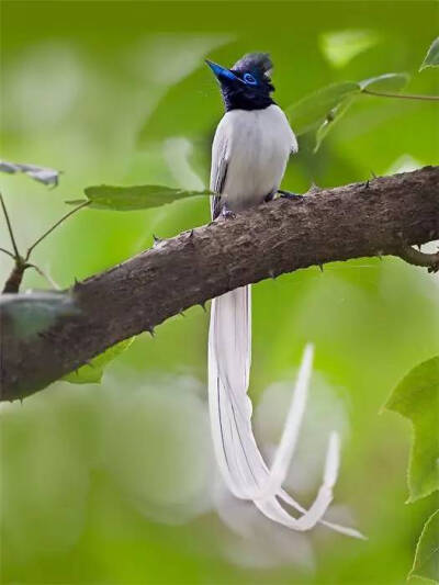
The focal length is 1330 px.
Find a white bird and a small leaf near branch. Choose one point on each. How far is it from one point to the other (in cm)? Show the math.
White bird: at (231, 313), depth ≈ 102.8 cm
Small leaf near branch: at (134, 197), depth ≈ 79.4 cm
Gap in the image plane ≈ 9.4 cm
Depth gap = 102.8 − 79.4 = 23.4 cm
Straight-line distance = √(gap in the image plane² + depth gap²) = √(9.4² + 23.4²) = 25.2 cm
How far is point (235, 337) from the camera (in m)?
1.034
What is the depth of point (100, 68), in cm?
128.5
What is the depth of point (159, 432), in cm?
142.1
